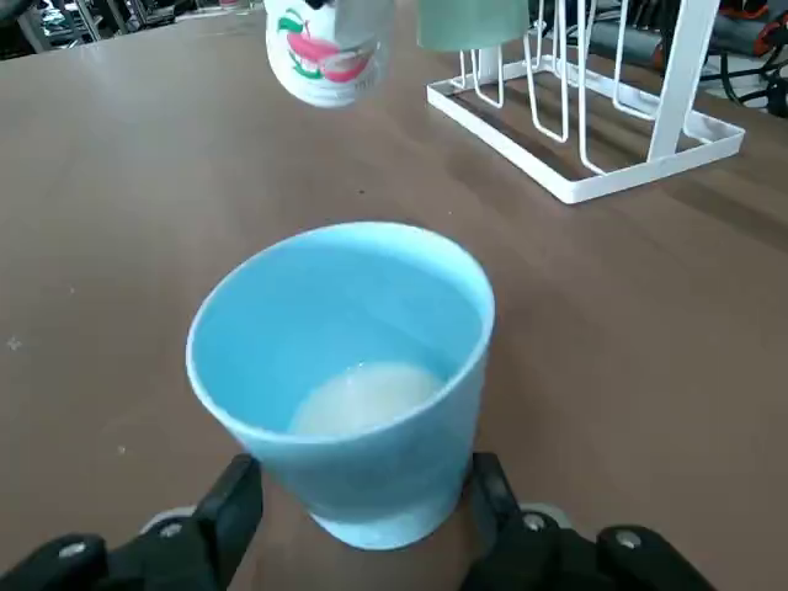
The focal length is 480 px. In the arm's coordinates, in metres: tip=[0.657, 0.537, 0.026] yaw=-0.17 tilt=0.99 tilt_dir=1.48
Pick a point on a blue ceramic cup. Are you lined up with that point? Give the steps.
Blue ceramic cup: at (351, 369)
Spot straight below the gripper: (379, 495)
Gap right in the picture ~ -0.008 m
Gap up in the picture ~ 0.038 m
Picture right, in the arm's axes = (cos(yaw), sin(yaw)) = (cos(-0.17), sin(-0.17)) = (0.986, -0.169)
Picture up, in the arm's axes = (-sin(yaw), cos(yaw)) = (0.169, 0.986)
Move = gap right * picture right + gap up * picture up = -0.008 * (0.986, -0.169) + 0.038 * (0.169, 0.986) = (-0.001, 0.039) m
Goal = tip + move = (0.657, 0.537) + (-0.001, 0.039) = (0.656, 0.576) m
Length of the move = sqrt((-0.001)**2 + 0.039**2) = 0.039 m
Lined up (within 0.02 m)? 0.039 >= 0.02, so no
